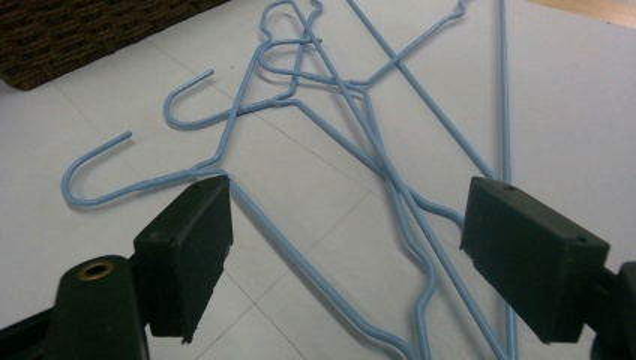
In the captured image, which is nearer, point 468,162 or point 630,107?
point 468,162

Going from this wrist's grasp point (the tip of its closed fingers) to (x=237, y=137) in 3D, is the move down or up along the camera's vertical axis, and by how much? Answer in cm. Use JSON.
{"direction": "up", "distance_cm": 3.7}

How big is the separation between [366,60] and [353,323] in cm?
22.0

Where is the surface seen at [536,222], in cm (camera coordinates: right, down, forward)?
(4.8, 1.0, 7.1)

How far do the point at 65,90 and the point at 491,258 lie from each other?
34.5 cm

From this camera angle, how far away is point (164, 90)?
0.903 feet

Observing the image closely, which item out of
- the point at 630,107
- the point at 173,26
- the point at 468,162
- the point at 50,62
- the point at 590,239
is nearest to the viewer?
the point at 590,239

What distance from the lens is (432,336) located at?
15.0cm

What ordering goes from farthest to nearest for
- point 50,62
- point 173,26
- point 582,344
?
point 173,26
point 50,62
point 582,344

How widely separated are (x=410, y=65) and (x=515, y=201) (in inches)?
9.03

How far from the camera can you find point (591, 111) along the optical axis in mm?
235

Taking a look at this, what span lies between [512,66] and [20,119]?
0.41m

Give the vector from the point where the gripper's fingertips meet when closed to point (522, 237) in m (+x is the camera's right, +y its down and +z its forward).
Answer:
(0.038, 0.007, -0.038)

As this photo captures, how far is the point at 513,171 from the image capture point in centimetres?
20.6

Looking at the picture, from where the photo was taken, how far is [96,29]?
297 mm

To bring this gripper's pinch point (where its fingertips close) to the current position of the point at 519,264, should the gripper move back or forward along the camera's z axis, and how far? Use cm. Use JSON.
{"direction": "back", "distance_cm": 3.7}

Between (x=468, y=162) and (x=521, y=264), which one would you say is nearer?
(x=521, y=264)

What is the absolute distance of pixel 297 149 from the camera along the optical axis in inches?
8.94

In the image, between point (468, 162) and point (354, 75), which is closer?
point (468, 162)

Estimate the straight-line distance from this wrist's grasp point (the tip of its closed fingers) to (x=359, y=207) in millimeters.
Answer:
85

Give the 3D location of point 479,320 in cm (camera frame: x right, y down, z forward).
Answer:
(7.6, 6.6, 15.2)

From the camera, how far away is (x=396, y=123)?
0.24 metres

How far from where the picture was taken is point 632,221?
0.18 metres

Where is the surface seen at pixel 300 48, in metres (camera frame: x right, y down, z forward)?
(-0.015, -0.121, 0.301)

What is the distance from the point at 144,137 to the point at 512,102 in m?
0.28

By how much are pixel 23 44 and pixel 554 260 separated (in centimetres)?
37.5

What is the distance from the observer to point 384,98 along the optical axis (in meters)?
0.26
